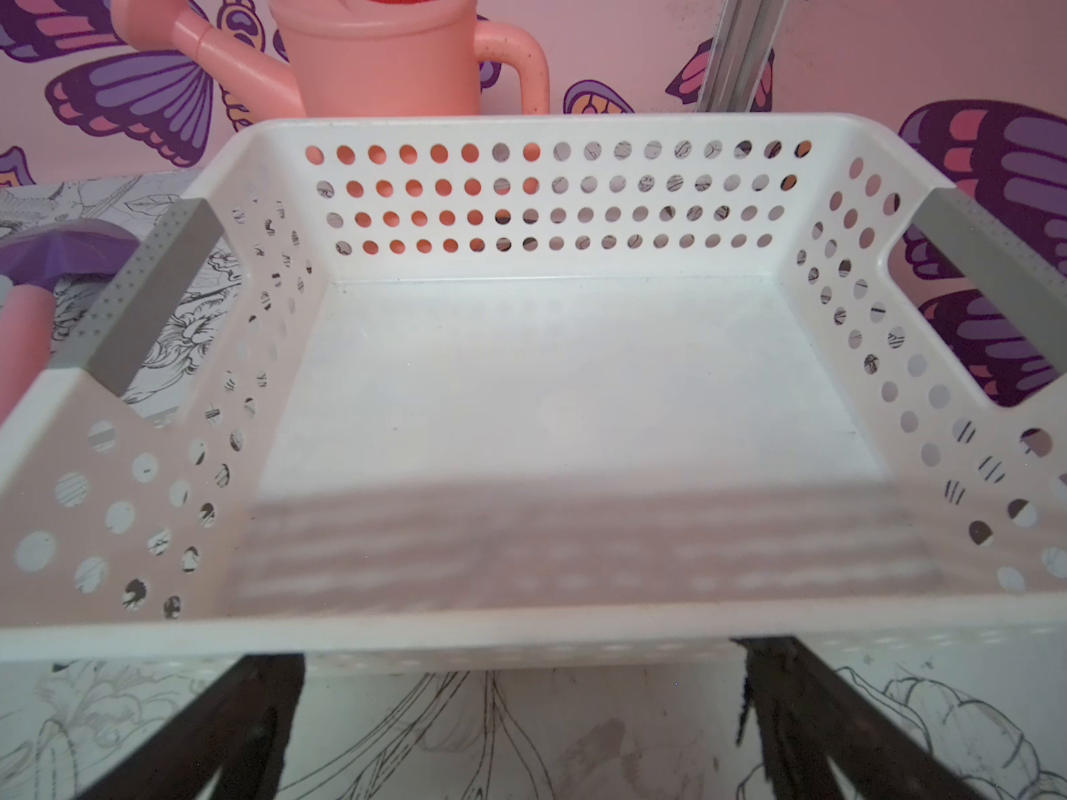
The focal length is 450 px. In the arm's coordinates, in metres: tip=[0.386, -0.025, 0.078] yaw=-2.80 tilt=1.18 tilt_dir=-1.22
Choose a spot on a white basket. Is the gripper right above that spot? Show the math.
White basket: at (582, 451)
Going straight down, the gripper lands at: (526, 648)
Gap right in the image ≈ 0.024 m
Gap up in the image ≈ 0.087 m
Image right, in the arm's axes = (cos(yaw), sin(yaw)) = (cos(-2.80), sin(-2.80)) = (-0.942, -0.335)
Image up, in the arm's axes = (-sin(yaw), cos(yaw)) = (0.335, -0.942)
Move = gap right * image right + gap up * image up = 0.024 * (-0.942, -0.335) + 0.087 * (0.335, -0.942) = (0.007, -0.090) m
Goal = tip + move = (0.386, -0.025) + (0.007, -0.090) = (0.393, -0.115) m
Distance to move = sqrt(0.007^2 + (-0.090)^2) = 0.090 m
Lined up (within 0.02 m)? 0.090 >= 0.02, so no
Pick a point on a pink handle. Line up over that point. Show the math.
Pink handle: at (17, 348)
Going straight down, the gripper lands at: (526, 648)
Gap right in the image ≈ -0.233 m
Gap up in the image ≈ 0.121 m
Image right, in the arm's axes = (cos(yaw), sin(yaw)) = (cos(-2.80), sin(-2.80)) = (-0.942, -0.335)
Image up, in the arm's axes = (-sin(yaw), cos(yaw)) = (0.335, -0.942)
Move = gap right * image right + gap up * image up = -0.233 * (-0.942, -0.335) + 0.121 * (0.335, -0.942) = (0.260, -0.036) m
Goal = tip + move = (0.386, -0.025) + (0.260, -0.036) = (0.646, -0.061) m
Distance to move = sqrt(0.260^2 + (-0.036)^2) = 0.262 m
Lined up already (within 0.02 m)? 0.262 >= 0.02, so no
